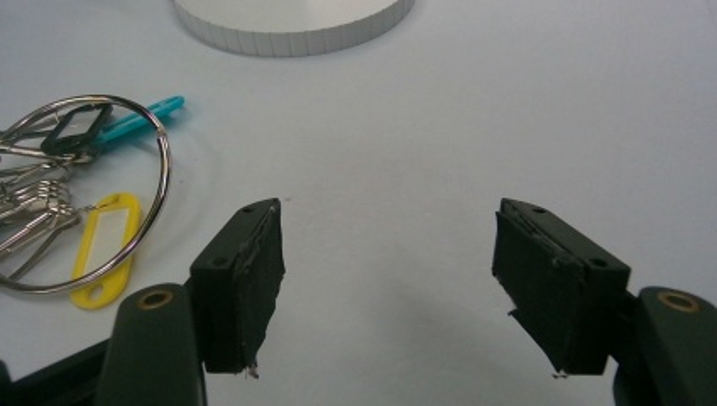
**Question:** Of point <168, 26> and point <508, 373>, which one is farther from the camera?
**Answer:** point <168, 26>

**Question:** In the actual world, point <567, 93> is how far from point <594, 92>?
**Answer:** about 0.015 m

**Question:** How far back from the lens is point <180, 205>?
**Answer:** about 0.159 m

**Question:** I need to know if point <594, 92> is closer than 0.1 m to the camera. Write 1 for yes and 0 for no.
**Answer:** 0

**Question:** Depth of point <567, 93> from the viewer?
**Answer:** about 0.199 m

**Question:** What's the depth of point <301, 46> in this frame?
**Answer:** about 0.213 m

**Question:** How much distance separates the camera from point <327, 137>?
**Answer:** about 0.181 m

